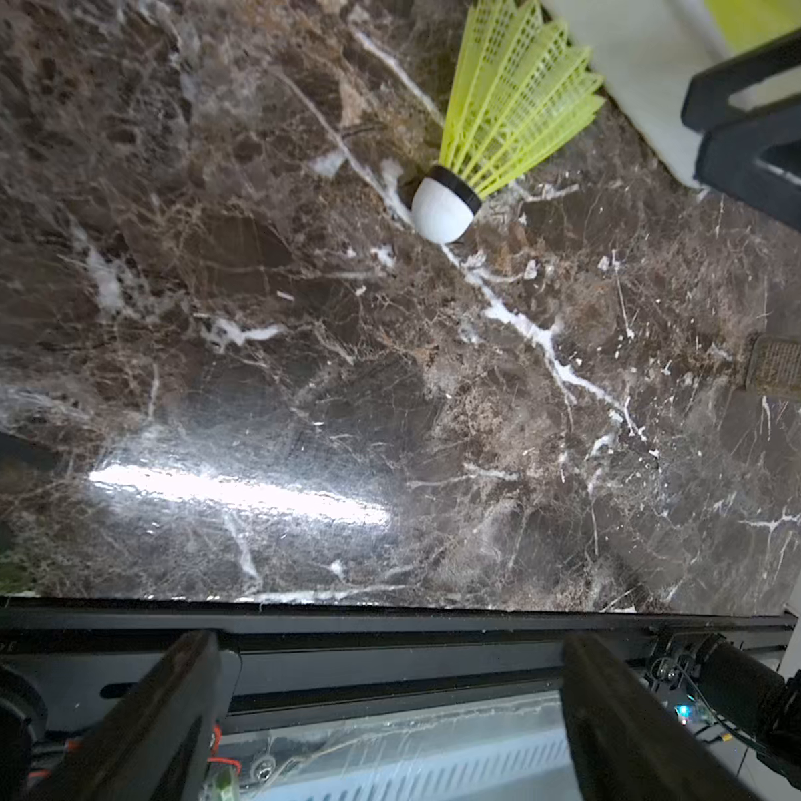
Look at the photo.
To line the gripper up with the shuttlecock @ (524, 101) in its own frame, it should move 5.5 centimetres right and 10.7 centimetres up.
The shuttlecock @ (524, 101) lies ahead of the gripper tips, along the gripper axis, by 14.8 centimetres.
